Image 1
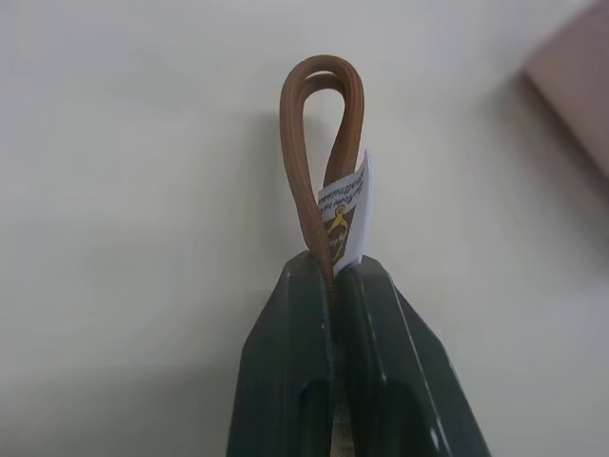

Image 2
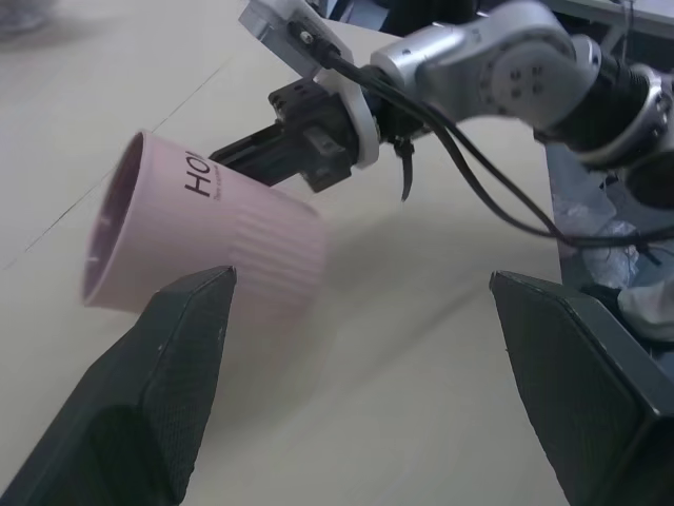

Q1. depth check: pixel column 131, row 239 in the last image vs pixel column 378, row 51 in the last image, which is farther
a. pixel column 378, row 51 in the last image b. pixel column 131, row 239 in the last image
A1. a. pixel column 378, row 51 in the last image

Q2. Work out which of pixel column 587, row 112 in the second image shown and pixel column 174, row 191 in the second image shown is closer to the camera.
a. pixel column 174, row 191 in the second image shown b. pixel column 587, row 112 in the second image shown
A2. a. pixel column 174, row 191 in the second image shown

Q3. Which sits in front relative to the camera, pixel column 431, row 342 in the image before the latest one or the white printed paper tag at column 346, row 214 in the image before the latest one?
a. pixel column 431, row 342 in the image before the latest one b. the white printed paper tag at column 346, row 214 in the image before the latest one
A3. a. pixel column 431, row 342 in the image before the latest one

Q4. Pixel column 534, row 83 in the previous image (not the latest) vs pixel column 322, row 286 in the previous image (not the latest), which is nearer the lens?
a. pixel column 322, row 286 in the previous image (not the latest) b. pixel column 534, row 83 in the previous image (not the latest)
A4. a. pixel column 322, row 286 in the previous image (not the latest)

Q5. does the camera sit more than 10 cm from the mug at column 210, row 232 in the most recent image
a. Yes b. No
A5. a. Yes

